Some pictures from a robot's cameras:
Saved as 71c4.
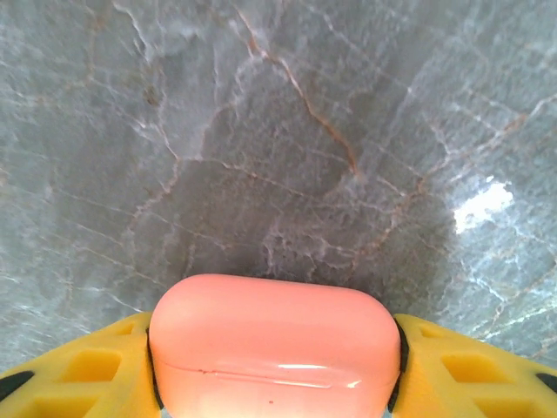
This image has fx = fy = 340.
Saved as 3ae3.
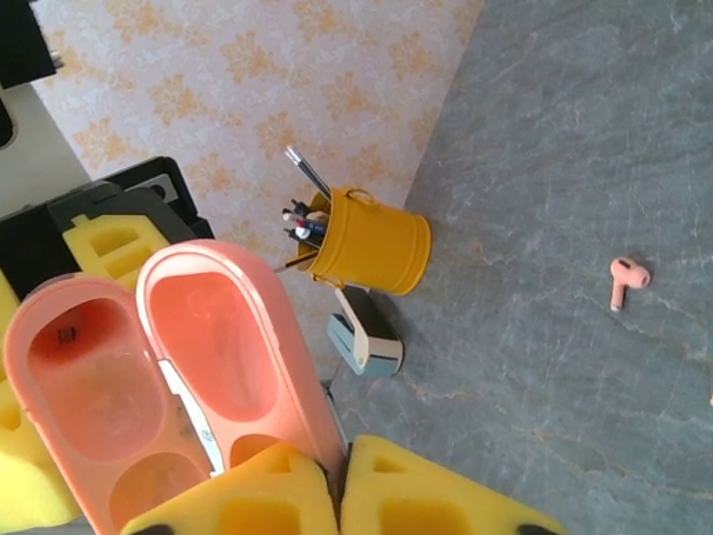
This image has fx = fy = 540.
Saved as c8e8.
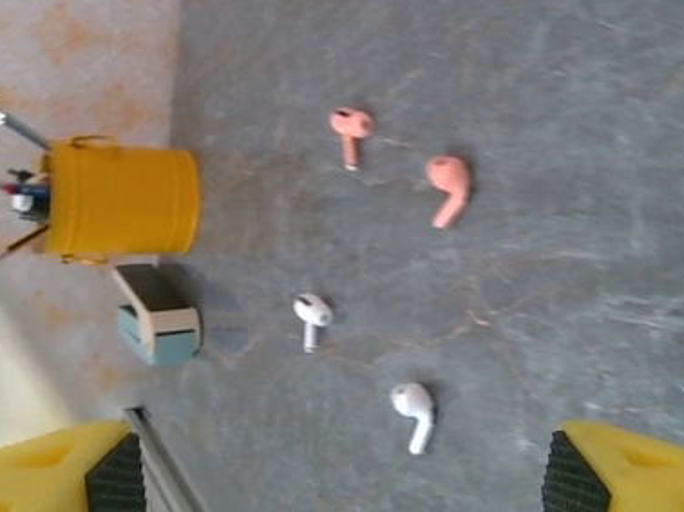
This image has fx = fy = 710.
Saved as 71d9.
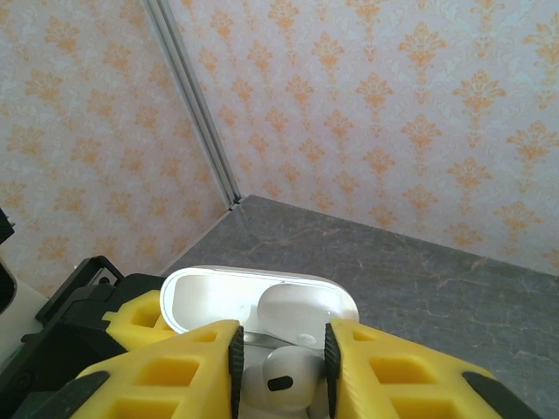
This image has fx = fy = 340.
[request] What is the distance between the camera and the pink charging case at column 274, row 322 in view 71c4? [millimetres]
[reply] 68
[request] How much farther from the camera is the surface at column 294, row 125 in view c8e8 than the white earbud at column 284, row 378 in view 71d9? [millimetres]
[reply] 355
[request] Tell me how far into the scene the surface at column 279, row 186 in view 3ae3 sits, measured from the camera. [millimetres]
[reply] 678
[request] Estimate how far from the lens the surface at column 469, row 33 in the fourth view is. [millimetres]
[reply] 403
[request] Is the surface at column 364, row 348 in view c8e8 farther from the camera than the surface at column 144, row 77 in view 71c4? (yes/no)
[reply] Yes
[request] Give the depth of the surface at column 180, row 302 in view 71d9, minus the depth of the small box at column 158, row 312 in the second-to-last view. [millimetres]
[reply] -471
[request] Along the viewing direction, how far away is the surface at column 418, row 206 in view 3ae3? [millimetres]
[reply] 613
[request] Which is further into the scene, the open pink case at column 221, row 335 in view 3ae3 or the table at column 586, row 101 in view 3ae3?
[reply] table
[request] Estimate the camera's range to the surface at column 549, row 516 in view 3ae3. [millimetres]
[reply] 349
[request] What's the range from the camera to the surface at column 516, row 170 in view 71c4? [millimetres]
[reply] 75
